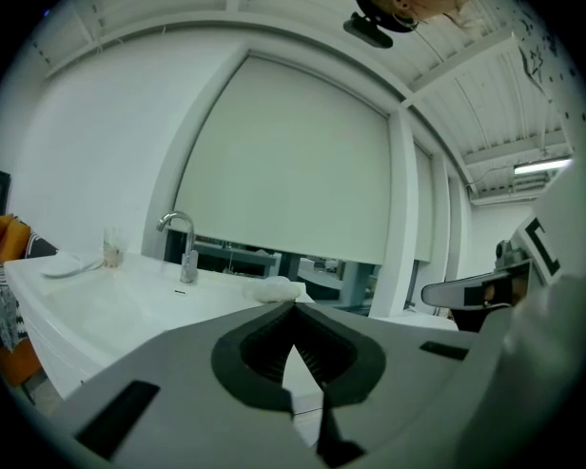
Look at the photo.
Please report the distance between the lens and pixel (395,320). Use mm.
The depth is 885mm.
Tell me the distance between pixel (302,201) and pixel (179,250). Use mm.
871mm
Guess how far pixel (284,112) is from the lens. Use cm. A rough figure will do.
Somewhere near 80cm.
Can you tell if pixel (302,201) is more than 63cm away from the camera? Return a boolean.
True
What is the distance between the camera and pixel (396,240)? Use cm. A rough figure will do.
Around 102cm.
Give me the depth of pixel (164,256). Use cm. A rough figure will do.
65cm.
